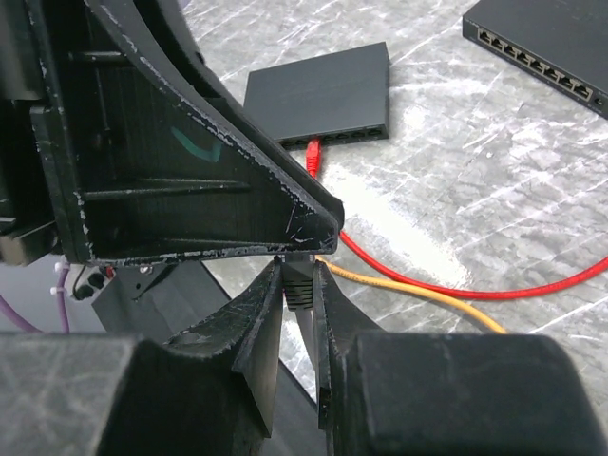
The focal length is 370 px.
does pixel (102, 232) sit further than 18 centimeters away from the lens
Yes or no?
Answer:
No
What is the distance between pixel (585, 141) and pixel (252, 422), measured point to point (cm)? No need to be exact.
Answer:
34
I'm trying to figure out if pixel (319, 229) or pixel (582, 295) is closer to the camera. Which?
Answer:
pixel (319, 229)
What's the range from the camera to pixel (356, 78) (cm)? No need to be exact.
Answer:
37
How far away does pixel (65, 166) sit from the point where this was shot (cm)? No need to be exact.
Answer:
11
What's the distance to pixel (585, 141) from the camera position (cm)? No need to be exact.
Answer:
30
